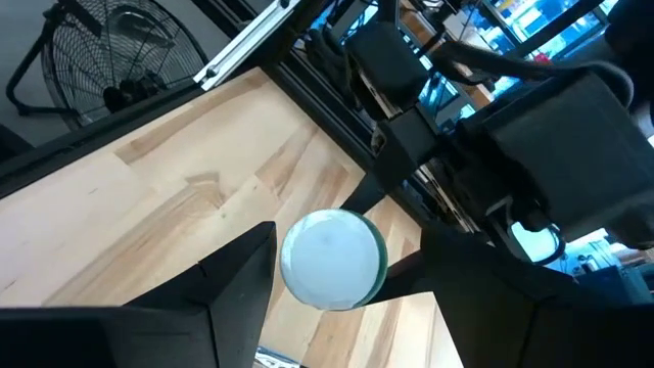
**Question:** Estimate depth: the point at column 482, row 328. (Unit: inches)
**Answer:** 2.9in

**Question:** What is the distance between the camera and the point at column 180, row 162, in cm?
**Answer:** 29.3cm

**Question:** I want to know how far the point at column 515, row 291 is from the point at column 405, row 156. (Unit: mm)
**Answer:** 98mm

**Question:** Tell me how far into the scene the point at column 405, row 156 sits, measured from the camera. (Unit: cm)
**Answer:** 15.6cm

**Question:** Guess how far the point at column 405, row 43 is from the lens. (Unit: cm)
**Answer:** 15.8cm

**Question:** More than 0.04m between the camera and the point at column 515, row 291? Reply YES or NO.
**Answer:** YES

